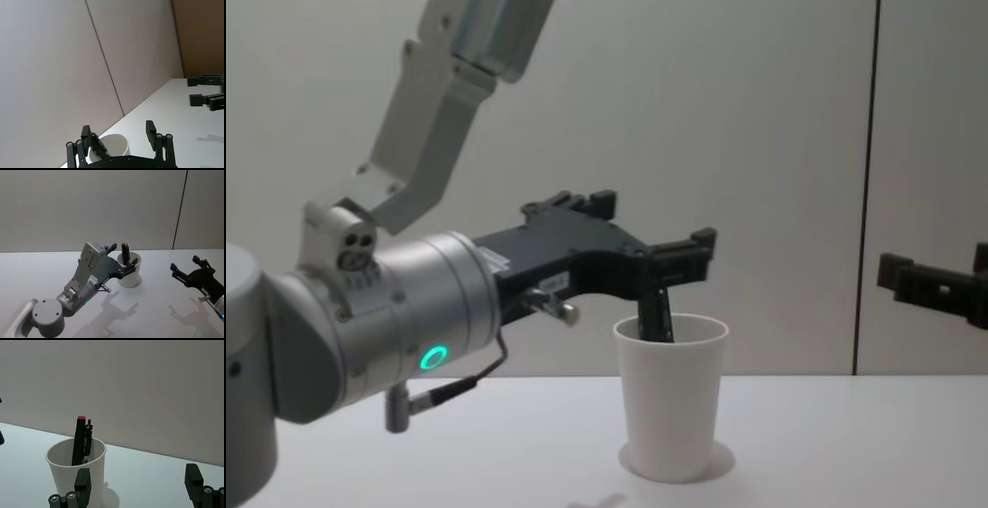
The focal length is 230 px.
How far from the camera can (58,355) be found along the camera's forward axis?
54.8 cm

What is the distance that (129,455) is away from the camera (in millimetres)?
531

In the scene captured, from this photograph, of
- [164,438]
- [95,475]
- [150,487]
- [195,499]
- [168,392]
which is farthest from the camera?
[164,438]

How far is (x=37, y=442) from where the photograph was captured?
606 mm

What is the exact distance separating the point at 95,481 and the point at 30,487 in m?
0.176

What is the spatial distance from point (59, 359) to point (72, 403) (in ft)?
0.371

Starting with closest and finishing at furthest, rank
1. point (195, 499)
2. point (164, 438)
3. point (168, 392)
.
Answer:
point (195, 499), point (168, 392), point (164, 438)

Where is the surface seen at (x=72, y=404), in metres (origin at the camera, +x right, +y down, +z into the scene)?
(-0.097, -0.049, 0.589)

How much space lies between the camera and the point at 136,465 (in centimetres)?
49.7

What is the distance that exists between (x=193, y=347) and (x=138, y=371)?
0.392 ft

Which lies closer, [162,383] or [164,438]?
[162,383]

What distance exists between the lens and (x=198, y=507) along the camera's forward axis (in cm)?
14.0

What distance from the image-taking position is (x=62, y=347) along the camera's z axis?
1.752 ft

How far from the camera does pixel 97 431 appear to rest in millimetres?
587

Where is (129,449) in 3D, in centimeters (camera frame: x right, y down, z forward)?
(4.2, 5.9, 55.5)

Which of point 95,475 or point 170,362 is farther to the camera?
point 170,362

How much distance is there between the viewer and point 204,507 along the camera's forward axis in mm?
131

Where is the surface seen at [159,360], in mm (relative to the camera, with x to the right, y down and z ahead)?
(94, -126, 444)

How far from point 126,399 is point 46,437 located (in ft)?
0.818

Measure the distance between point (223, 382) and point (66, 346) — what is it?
0.345 m

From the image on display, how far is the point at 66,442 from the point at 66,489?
8.0cm

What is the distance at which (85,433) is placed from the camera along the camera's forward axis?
0.375 meters

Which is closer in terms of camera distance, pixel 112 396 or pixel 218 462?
pixel 218 462
